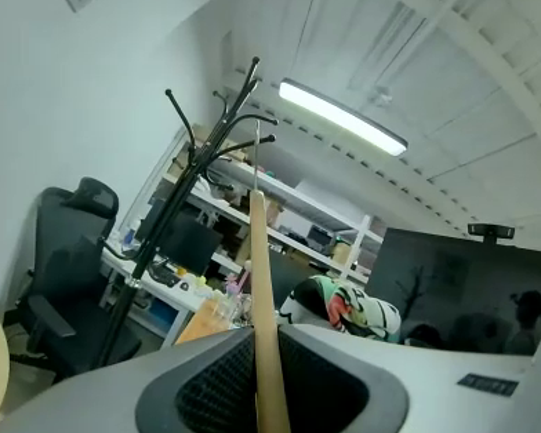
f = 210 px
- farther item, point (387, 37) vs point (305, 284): point (387, 37)
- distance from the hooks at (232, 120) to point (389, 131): 1458 mm
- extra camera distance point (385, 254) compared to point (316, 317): 552 mm
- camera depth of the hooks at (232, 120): 633 mm
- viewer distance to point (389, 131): 1503 mm
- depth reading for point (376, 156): 2494 mm
